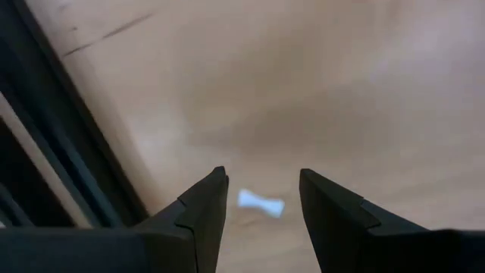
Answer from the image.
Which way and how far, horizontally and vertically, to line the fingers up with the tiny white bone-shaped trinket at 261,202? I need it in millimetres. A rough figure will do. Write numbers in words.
Left one millimetre; down twenty-three millimetres.

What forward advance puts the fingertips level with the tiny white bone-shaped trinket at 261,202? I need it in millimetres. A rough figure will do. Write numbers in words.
Seventeen millimetres.

